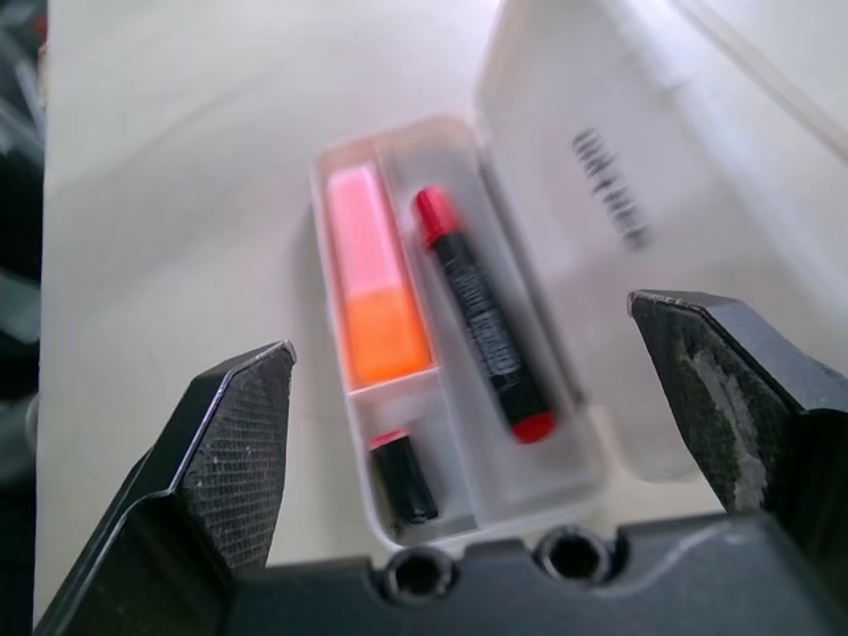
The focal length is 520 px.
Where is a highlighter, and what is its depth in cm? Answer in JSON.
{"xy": [384, 325], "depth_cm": 20.8}
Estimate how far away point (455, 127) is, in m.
0.28
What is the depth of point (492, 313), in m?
0.21
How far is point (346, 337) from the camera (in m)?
0.22
